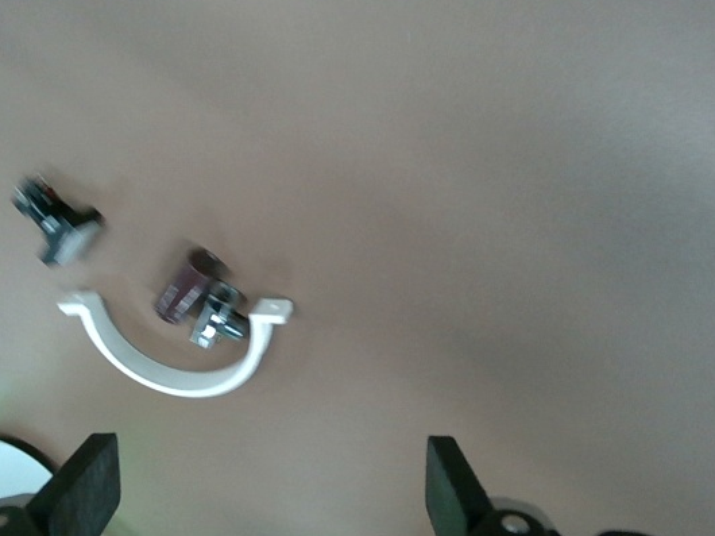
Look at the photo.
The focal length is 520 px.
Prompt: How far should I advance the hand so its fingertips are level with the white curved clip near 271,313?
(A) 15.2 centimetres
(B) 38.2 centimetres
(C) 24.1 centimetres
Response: (C)

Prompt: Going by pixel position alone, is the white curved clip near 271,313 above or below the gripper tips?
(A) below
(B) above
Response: (B)

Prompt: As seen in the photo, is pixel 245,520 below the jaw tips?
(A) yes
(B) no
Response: (A)

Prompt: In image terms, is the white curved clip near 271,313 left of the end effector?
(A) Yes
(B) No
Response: (A)

